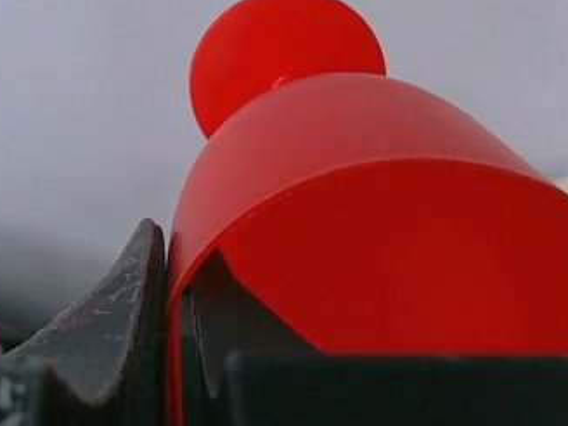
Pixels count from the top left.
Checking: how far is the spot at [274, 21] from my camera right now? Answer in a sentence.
Looking through the camera, the spot at [274, 21] is about 24.3 centimeters away.
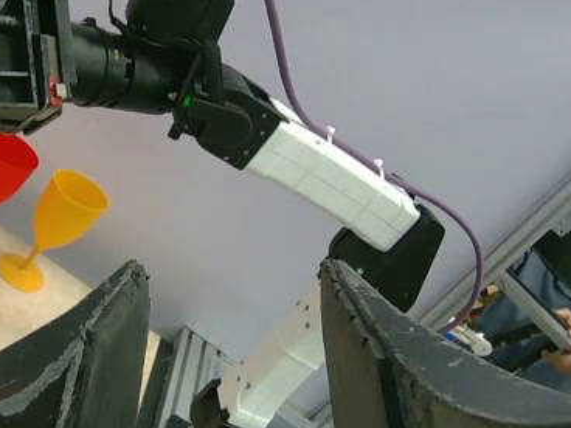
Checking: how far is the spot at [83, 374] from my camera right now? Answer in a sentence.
Looking through the camera, the spot at [83, 374] is about 8.4 centimeters away.
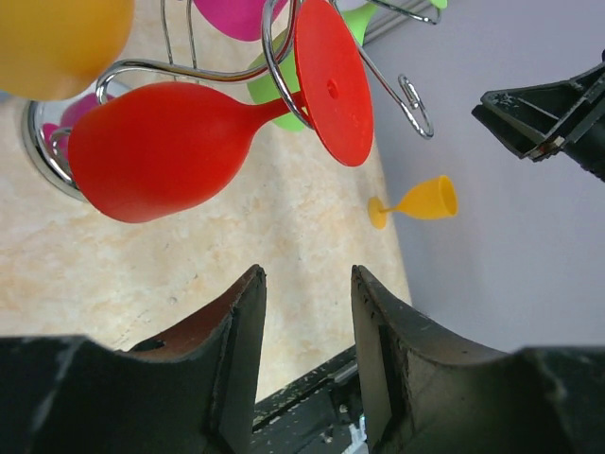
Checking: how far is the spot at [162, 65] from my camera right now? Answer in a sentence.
Looking through the camera, the spot at [162, 65] is about 30.6 centimeters away.
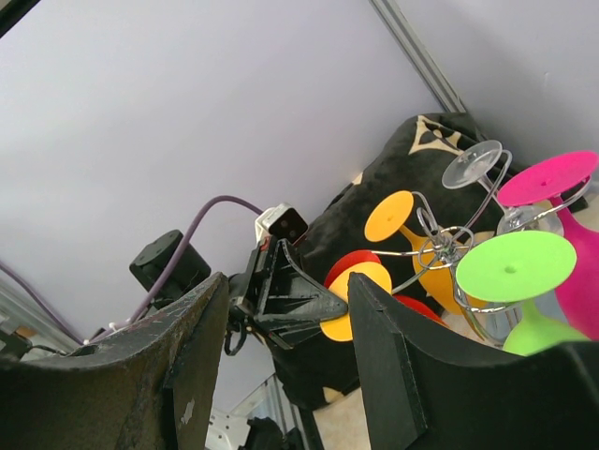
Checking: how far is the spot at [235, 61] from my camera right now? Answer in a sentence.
Looking through the camera, the spot at [235, 61] is about 75.9 centimeters away.
